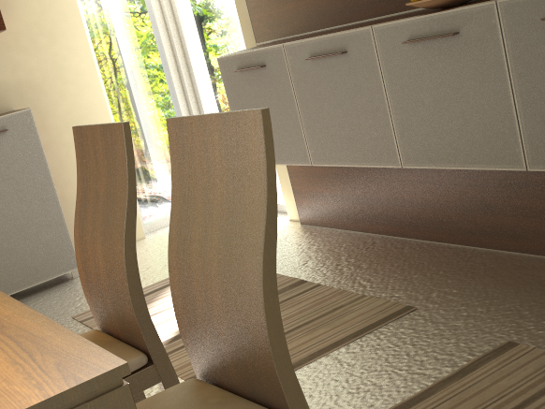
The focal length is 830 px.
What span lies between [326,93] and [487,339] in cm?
132

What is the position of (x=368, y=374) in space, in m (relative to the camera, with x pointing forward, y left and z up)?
(2.67, -0.31, -0.55)

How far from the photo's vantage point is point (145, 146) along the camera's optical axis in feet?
18.0

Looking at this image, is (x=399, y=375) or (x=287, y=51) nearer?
(x=399, y=375)

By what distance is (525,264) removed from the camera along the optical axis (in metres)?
3.29

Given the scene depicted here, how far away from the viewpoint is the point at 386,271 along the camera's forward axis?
3.60 metres

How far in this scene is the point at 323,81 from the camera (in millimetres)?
3549

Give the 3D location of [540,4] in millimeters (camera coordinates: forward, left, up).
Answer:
(2538, -806, 603)

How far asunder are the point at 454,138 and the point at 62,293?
2.50 metres

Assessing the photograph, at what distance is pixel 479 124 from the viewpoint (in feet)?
9.50

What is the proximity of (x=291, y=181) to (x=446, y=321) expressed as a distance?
1883 mm

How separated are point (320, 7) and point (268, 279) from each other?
8.94 feet

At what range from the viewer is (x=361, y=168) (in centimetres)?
410

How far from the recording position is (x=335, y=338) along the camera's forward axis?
9.90 ft

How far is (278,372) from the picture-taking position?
148cm

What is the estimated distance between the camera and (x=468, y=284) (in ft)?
10.6

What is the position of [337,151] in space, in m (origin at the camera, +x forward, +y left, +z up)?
(3.63, -0.28, 0.23)

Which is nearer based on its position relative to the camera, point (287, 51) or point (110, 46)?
point (287, 51)

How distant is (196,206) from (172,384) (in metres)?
0.58

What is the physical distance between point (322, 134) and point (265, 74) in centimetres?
45

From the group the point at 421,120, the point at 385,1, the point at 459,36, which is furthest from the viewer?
the point at 385,1

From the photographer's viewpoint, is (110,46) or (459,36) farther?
(110,46)

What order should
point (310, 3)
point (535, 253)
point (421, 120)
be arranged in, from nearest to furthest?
1. point (421, 120)
2. point (535, 253)
3. point (310, 3)
